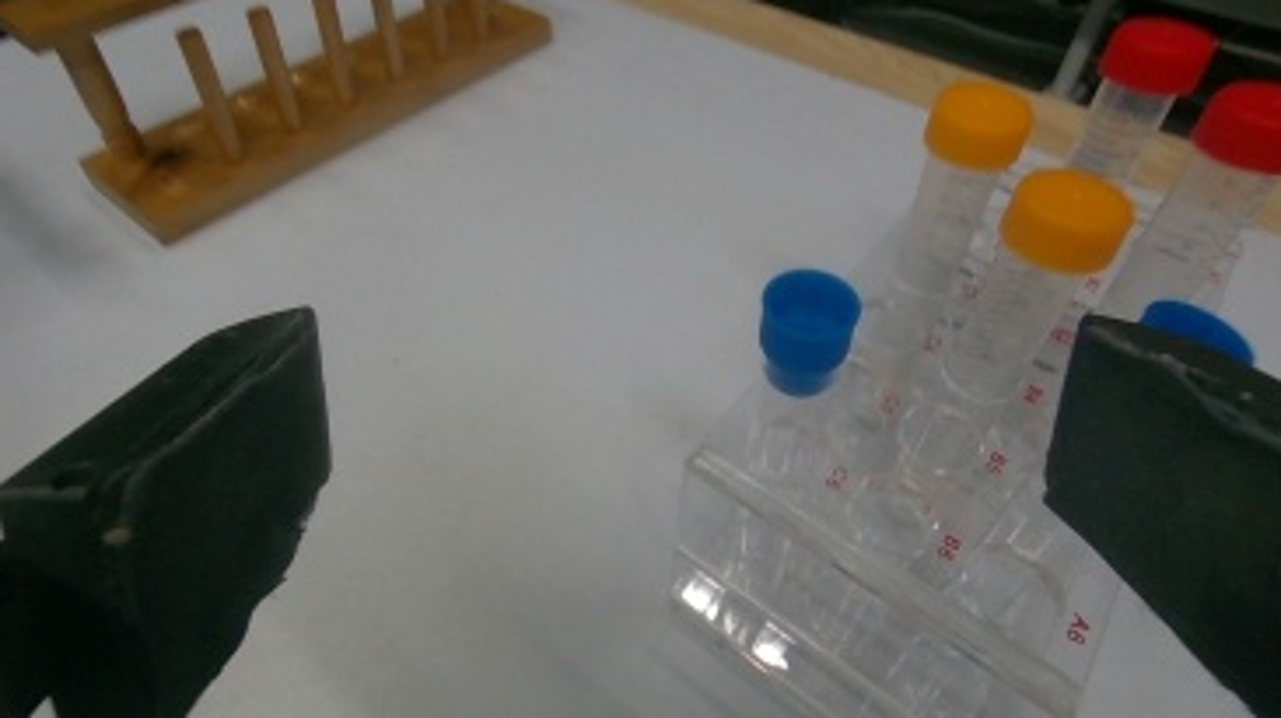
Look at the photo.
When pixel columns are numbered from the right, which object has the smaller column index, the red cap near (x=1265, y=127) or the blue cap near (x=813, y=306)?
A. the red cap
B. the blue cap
A

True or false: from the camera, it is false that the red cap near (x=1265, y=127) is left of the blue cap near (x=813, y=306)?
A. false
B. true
B

